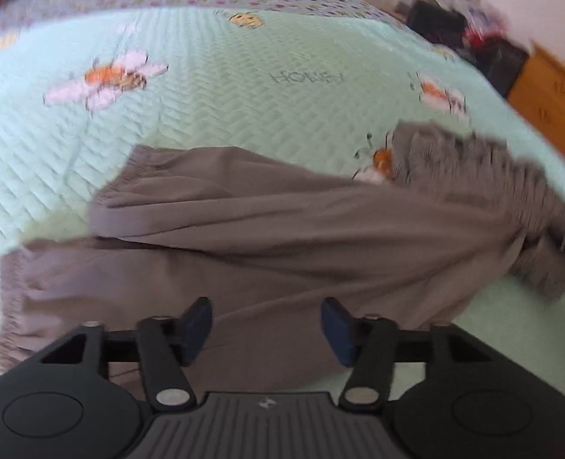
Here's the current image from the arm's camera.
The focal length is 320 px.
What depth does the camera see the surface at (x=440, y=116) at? It's 470 mm away.
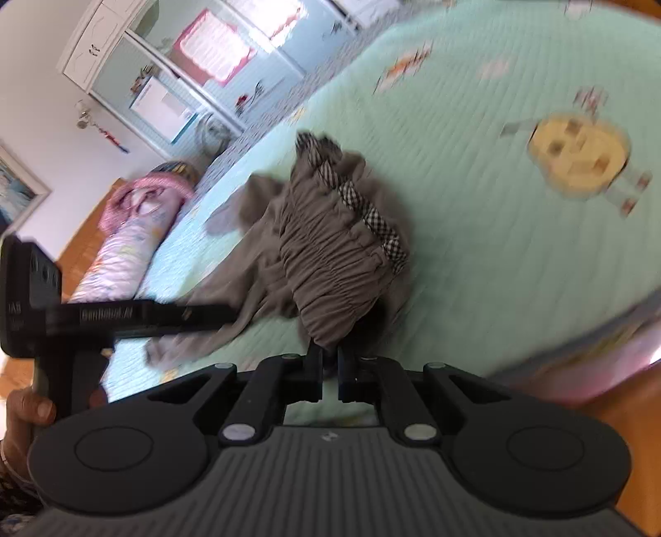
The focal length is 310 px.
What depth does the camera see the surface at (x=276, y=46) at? It's 1927 mm away.
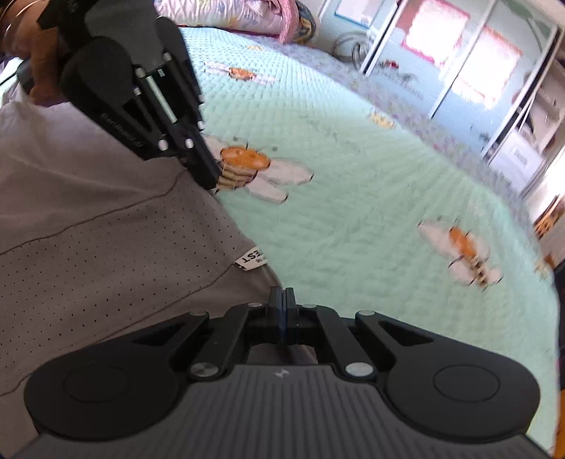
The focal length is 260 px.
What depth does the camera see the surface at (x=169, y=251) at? It's 155 mm away.
